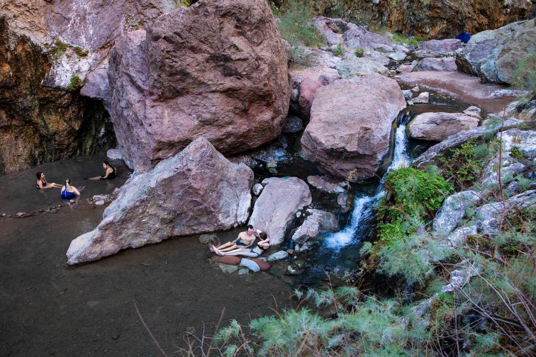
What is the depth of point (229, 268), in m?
6.023
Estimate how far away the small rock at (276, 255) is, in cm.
629.7
